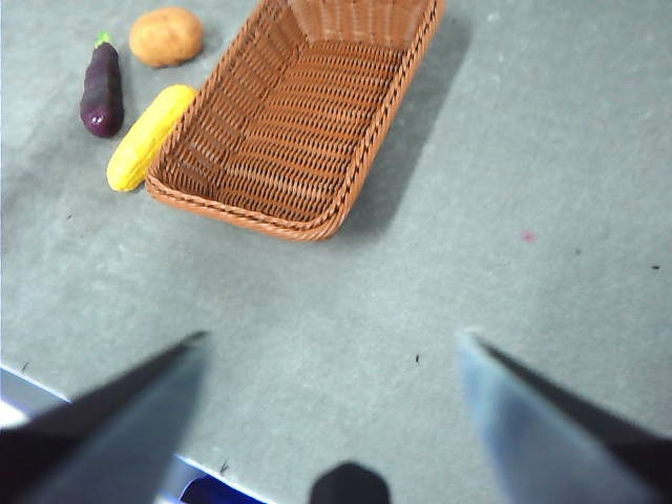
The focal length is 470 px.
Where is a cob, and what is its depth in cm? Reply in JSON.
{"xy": [148, 138], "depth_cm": 47.5}
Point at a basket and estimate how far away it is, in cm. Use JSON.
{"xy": [361, 146], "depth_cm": 37.2}
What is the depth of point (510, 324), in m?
0.348
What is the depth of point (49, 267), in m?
0.468
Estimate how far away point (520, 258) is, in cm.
36.9
